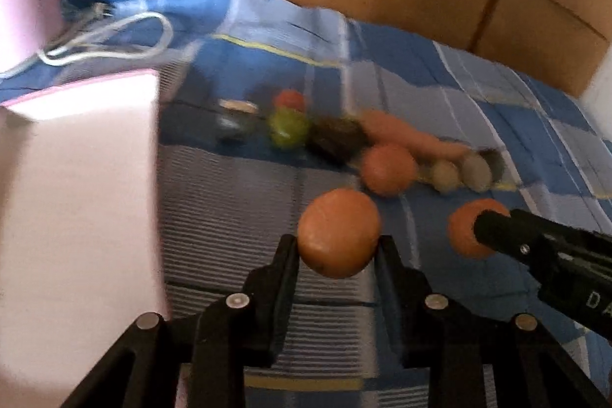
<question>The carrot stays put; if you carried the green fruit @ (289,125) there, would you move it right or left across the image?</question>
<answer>Right</answer>
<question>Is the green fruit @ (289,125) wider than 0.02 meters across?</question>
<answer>Yes</answer>
